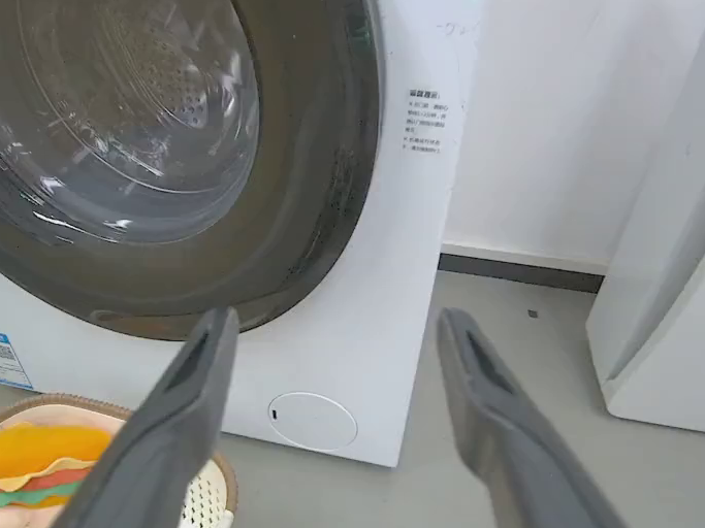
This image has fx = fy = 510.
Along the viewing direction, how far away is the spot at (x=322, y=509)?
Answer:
615mm.
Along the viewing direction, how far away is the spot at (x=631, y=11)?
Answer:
764mm.
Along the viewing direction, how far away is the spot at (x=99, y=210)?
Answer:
525mm.
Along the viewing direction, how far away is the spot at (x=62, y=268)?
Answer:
509mm.
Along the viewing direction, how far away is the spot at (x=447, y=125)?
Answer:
391mm.
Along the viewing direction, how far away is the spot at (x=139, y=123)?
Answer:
487mm.
